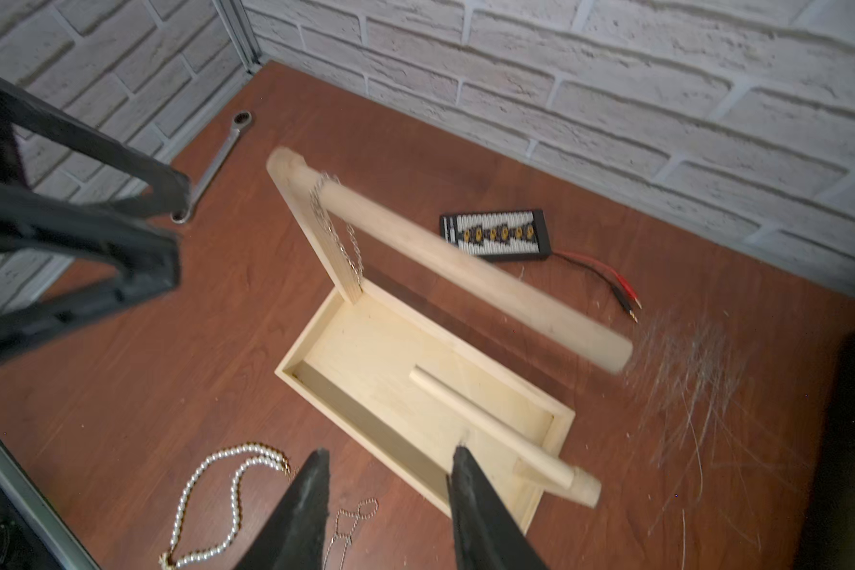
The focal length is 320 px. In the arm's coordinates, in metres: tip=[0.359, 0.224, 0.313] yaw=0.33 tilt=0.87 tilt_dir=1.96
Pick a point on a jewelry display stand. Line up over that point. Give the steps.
Jewelry display stand: at (399, 382)
Spot straight below the gripper: (410, 443)
Error right in the picture ≈ -0.012 m
Error up in the picture ≈ 0.063 m
Picture right, in the arm's axes = (cos(yaw), sin(yaw)) = (cos(0.33), sin(0.33)) = (0.946, 0.324)
Picture up, in the arm's axes = (-sin(yaw), cos(yaw)) = (-0.324, 0.946)
Move = error right × picture right + error up × picture up = -0.012 × (0.946, 0.324) + 0.063 × (-0.324, 0.946) = (-0.032, 0.056) m
Target = tip + move = (0.359, 0.224) + (-0.032, 0.056) = (0.327, 0.280) m
Distance to move = √((-0.032)² + 0.056²) = 0.064 m
Lined up to begin with (within 0.02 m)? 0.064 ≥ 0.02, so no
